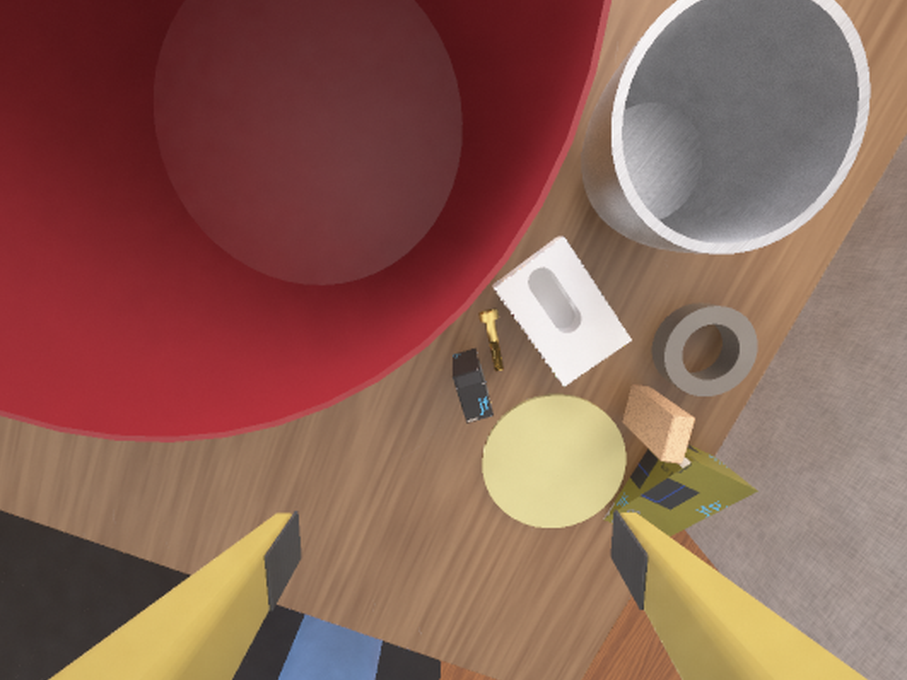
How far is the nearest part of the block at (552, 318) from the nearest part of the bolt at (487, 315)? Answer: 5 millimeters.
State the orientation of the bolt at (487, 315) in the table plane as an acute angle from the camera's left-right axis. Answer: 78°.
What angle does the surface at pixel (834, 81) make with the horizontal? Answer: 90°.
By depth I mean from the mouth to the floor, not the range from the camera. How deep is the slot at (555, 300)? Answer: 17 millimeters.
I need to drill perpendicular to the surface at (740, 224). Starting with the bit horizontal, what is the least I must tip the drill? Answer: 4°.
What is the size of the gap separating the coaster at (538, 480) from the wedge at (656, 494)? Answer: 5 millimeters.
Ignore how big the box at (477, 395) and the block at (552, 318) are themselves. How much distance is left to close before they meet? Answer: 29 millimeters.
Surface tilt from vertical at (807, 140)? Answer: 2°.
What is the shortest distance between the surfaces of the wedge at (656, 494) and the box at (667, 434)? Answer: 13 millimeters.
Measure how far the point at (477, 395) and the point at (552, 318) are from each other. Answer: 77 millimeters.
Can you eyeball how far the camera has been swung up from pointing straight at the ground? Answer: 10°.
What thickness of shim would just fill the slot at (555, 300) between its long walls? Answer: 15 millimeters.
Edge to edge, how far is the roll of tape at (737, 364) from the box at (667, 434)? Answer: 9 millimeters.
